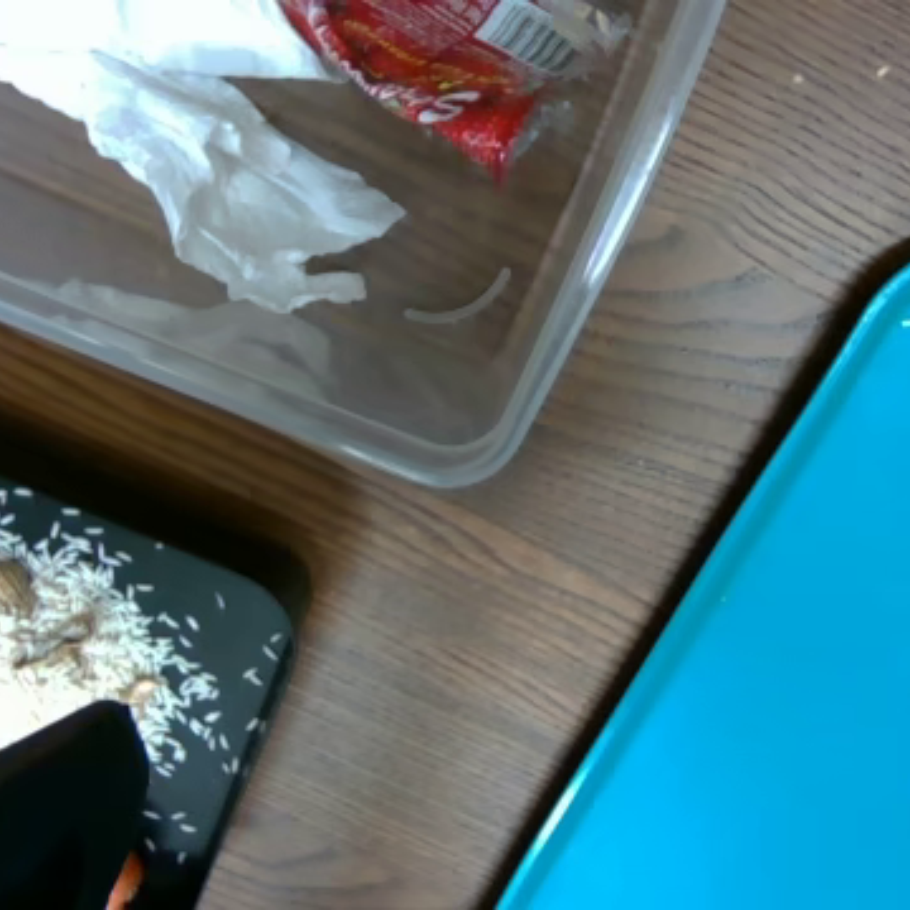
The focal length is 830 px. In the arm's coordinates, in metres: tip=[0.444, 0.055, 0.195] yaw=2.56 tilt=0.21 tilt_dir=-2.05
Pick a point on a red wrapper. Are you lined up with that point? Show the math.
Red wrapper: pixel (458, 61)
Going straight down, the gripper lands at: (547, 412)
Gap right in the image ≈ -0.025 m
Gap up in the image ≈ 0.105 m
Image right, in the arm's axes = (cos(yaw), sin(yaw)) = (cos(2.56), sin(2.56)) = (-0.836, 0.549)
Image up, in the arm's axes = (-sin(yaw), cos(yaw)) = (-0.549, -0.836)
Move = gap right × image right + gap up × image up = -0.025 × (-0.836, 0.549) + 0.105 × (-0.549, -0.836) = (-0.037, -0.102) m
Goal = tip + move = (0.444, 0.055) + (-0.037, -0.102) = (0.407, -0.047) m
Length of the move = √((-0.037)² + (-0.102)²) = 0.109 m
Lined up (within 0.02 m)? 0.109 ≥ 0.02, so no
